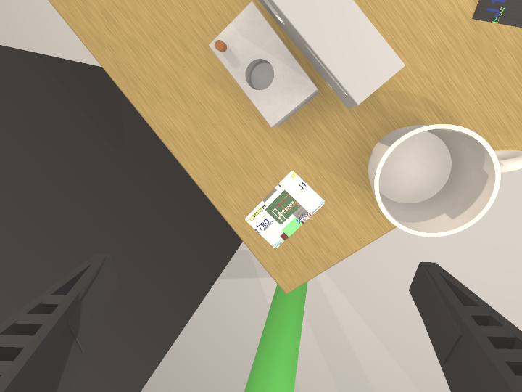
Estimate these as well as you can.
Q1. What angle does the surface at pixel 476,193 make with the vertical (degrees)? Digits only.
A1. 2

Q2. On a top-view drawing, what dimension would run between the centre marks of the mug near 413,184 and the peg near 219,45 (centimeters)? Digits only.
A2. 21.7

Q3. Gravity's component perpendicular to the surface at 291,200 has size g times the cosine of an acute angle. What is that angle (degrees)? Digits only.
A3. 0

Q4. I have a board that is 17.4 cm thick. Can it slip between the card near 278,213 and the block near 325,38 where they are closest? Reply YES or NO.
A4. NO

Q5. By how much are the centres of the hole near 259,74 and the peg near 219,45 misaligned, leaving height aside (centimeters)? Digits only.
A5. 4.2

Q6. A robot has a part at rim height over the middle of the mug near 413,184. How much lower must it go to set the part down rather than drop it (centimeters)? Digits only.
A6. 8.0

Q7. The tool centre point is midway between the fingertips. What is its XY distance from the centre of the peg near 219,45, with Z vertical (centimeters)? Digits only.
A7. 13.8

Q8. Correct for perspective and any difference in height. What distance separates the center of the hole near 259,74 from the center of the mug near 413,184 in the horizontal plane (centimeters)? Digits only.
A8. 17.5

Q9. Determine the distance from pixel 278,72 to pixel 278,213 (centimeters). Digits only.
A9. 16.2

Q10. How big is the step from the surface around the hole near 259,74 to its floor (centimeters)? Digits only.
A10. 2.3

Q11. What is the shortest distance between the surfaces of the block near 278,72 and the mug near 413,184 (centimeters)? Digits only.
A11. 7.8

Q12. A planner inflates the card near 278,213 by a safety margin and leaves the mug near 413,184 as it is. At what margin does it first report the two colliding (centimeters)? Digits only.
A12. 5.4

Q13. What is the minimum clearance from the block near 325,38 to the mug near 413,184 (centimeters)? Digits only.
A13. 4.3

